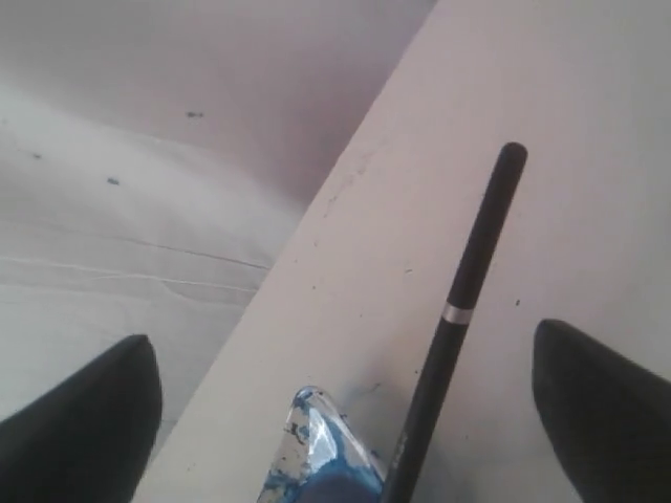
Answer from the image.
From the hand's current position, the brush at <471, 268> is to the right.
Projected onto the approach axis, the distance from the fingertips to the brush at <471, 268> comes to 4.9 centimetres.
The up/down offset of the brush at <471, 268> from the tool axis, in the gripper frame, is 0.4 centimetres up.
